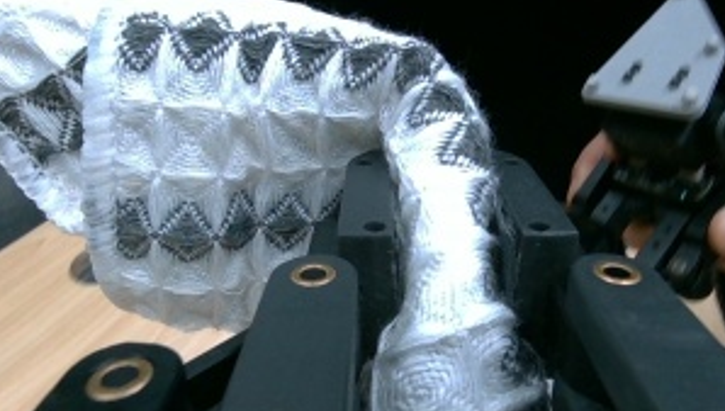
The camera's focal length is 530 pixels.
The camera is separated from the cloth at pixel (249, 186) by 11 centimetres.
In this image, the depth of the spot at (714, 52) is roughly 21 centimetres.
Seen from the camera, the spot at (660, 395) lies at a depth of 5 centimetres.
